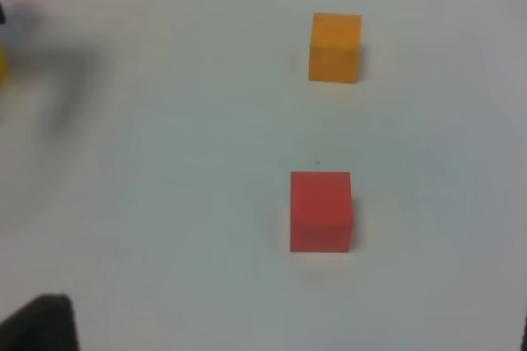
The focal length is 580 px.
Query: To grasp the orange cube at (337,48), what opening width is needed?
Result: 4.0 cm
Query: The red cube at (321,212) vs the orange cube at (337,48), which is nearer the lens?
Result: the red cube
